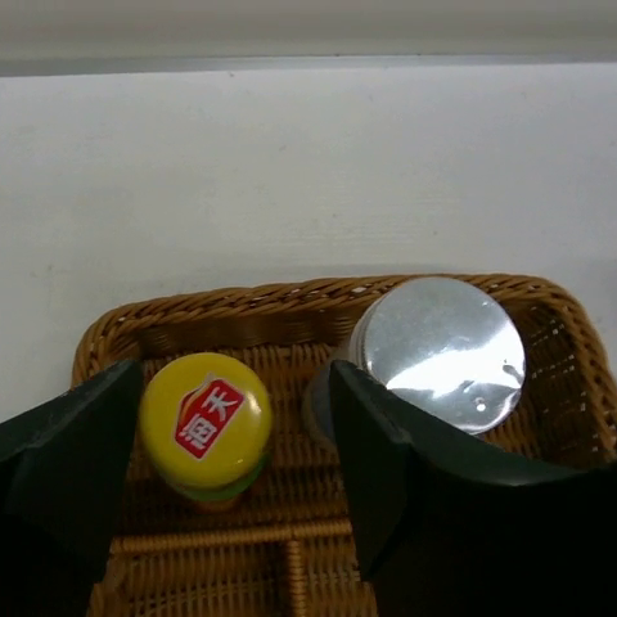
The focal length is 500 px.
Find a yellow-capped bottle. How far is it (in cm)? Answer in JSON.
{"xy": [205, 423], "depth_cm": 12.2}
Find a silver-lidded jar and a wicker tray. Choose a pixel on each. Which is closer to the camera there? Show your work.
Silver-lidded jar: pixel (445, 348), depth: about 17.3 cm
Wicker tray: pixel (233, 309), depth: about 27.9 cm
Compare the depths: 17.3 < 27.9
Closer to the camera: silver-lidded jar
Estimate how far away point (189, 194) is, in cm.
37.0
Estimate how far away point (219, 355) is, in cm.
12.8
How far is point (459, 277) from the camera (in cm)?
29.4
